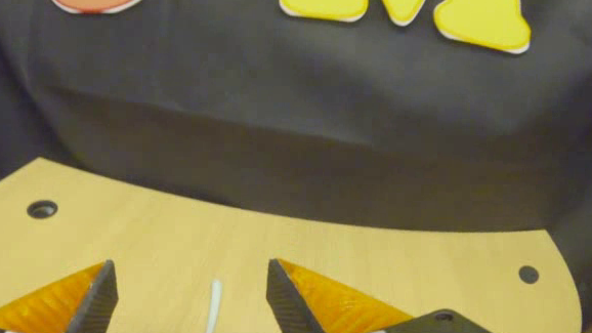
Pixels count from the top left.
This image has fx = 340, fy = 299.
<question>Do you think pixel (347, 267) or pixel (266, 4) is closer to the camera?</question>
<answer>pixel (266, 4)</answer>
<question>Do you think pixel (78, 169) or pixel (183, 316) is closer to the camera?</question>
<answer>pixel (183, 316)</answer>
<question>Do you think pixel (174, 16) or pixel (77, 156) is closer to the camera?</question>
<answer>pixel (174, 16)</answer>
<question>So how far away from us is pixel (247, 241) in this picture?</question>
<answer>48 centimeters</answer>
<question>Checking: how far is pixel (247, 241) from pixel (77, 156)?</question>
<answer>38 centimeters</answer>
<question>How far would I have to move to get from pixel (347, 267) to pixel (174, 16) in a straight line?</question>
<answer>48 centimeters</answer>
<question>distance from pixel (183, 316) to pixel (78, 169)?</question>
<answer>42 centimeters</answer>
